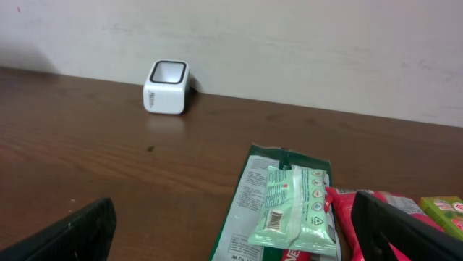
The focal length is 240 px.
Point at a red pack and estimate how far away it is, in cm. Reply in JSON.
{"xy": [343, 196], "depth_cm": 30.5}
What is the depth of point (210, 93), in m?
0.64
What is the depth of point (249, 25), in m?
0.53
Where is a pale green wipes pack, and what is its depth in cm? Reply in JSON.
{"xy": [291, 228], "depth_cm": 24.5}
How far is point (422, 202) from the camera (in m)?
0.29
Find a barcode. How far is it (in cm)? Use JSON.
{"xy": [275, 214], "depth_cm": 26.6}
